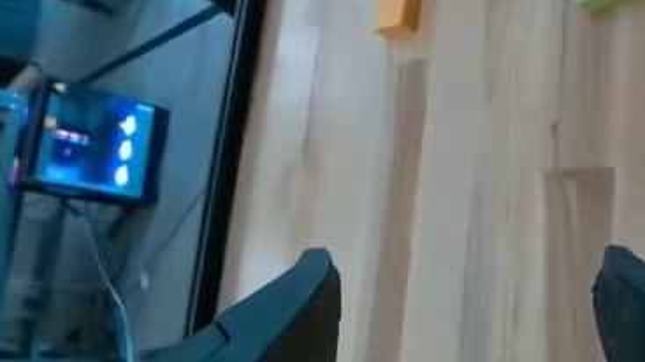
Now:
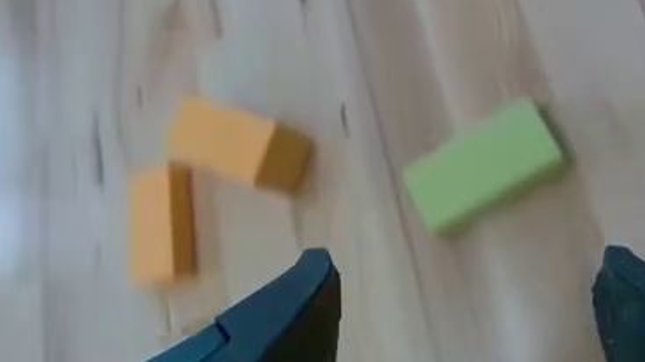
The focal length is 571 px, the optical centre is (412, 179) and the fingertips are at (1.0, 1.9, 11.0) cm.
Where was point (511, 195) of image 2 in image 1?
out of view
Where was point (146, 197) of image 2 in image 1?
out of view
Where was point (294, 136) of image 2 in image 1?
out of view
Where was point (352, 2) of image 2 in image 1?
out of view
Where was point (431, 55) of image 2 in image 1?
out of view
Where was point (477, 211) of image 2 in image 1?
out of view
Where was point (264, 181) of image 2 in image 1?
out of view
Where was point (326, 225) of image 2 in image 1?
[510, 1]
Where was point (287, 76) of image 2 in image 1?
out of view
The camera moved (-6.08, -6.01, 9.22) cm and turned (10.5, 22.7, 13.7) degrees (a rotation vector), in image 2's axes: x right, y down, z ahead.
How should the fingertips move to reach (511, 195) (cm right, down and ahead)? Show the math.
Same point in image 1: out of view, so can't triangulate
Estimated depth ≈ 22.5 cm
Right of the camera = (x - centre x) * depth / focal length = (511 - 412) * 22.5 / 571 = 3.9 cm
Down from the camera = (y - centre y) * depth / focal length = (195 - 179) * 22.5 / 571 = 0.6 cm
Offset = (right, down, depth) - fingertips = (3.9, 0.6, 22.5) - (1.0, 1.9, 11.0) = (2.9, -1.3, 11.5) cm
Between the fingers? no
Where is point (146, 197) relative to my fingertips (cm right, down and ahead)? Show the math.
Same point in image 1: out of view, so can't triangulate
Estimated depth ≈ 29.2 cm
Right of the camera = (x - centre x) * depth / focal length = (146 - 412) * 29.2 / 571 = -13.6 cm
Down from the camera = (y - centre y) * depth / focal length = (197 - 179) * 29.2 / 571 = 0.9 cm
Offset = (right, down, depth) - fingertips = (-13.6, 0.9, 29.2) - (1.0, 1.9, 11.0) = (-14.6, -1.0, 18.2) cm
Between the fingers? no
